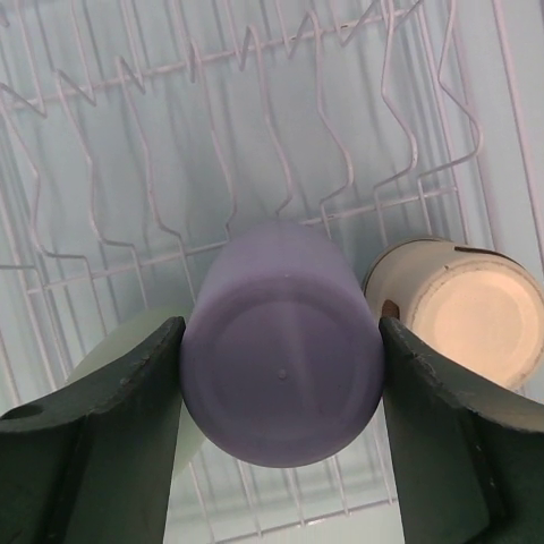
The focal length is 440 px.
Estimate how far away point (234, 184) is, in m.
0.287
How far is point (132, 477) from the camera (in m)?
0.090
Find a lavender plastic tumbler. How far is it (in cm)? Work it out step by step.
Location: (281, 365)
Edge pixels: (183, 344), (381, 344)
Apparent size = 381 - 183 = 198 px
Physical size: about 5.7 cm
Distance from the camera = focal length * physical size / apparent size = 440 * 5.7 / 198 = 12.7 cm
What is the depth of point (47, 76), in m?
0.282
